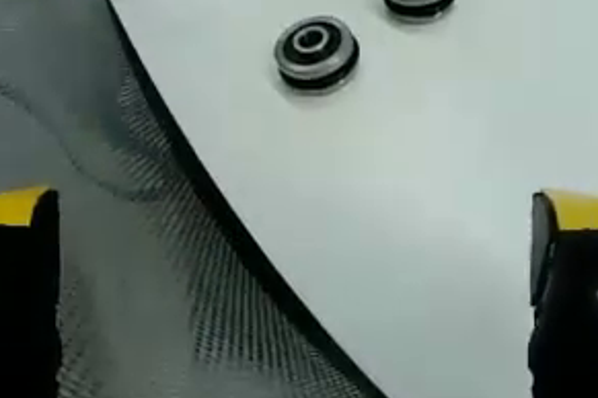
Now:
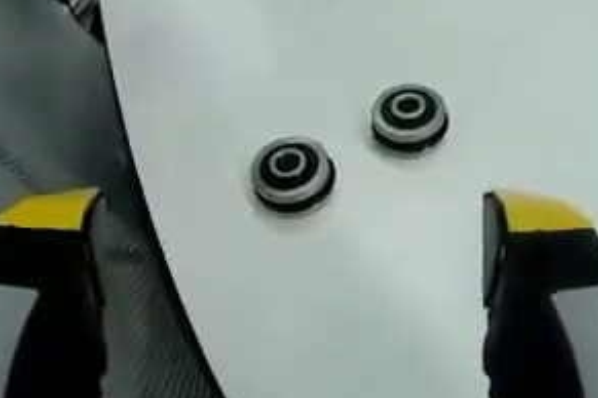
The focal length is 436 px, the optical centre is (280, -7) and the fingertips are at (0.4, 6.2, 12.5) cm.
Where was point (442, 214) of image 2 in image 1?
[463, 79]
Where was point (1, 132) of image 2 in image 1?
[10, 73]
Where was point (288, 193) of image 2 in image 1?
[314, 68]
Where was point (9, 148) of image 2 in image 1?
[23, 83]
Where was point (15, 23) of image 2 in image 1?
out of view
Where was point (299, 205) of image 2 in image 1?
[326, 81]
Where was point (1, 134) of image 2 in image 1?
[10, 75]
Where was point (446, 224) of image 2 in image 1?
[469, 91]
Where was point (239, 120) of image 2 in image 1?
[249, 17]
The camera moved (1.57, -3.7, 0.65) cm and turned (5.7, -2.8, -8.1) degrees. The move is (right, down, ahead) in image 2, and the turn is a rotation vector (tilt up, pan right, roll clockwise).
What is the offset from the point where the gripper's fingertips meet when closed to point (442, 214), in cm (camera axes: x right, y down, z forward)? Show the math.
Same point in image 1: (463, 79)
Lens distortion: too large to triangulate
Depth ≈ 18.3 cm
Right of the camera ≈ 7.9 cm
Down from the camera ≈ 10.8 cm
Offset = (right, down, depth) − fingertips = (7.9, 10.8, 18.3) − (0.4, 6.2, 12.5) = (7.5, 4.6, 5.8) cm
Between the fingers? no
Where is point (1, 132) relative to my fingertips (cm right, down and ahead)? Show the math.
Same point in image 1: (10, 73)
Lens distortion: too large to triangulate
Depth ≈ 19.6 cm
Right of the camera ≈ -15.4 cm
Down from the camera ≈ 7.7 cm
Offset = (right, down, depth) − fingertips = (-15.4, 7.7, 19.6) − (0.4, 6.2, 12.5) = (-15.8, 1.5, 7.1) cm
Between the fingers? no
